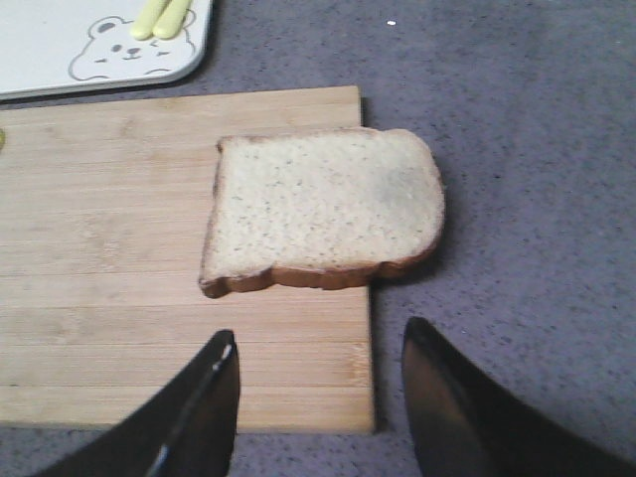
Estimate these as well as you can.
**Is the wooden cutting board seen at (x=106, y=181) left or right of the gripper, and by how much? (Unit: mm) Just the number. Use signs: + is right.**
-149

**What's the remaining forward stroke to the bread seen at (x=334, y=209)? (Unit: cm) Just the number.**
17.0

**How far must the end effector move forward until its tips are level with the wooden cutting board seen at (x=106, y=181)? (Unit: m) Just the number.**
0.231

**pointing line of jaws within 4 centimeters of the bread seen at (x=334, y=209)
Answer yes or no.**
yes

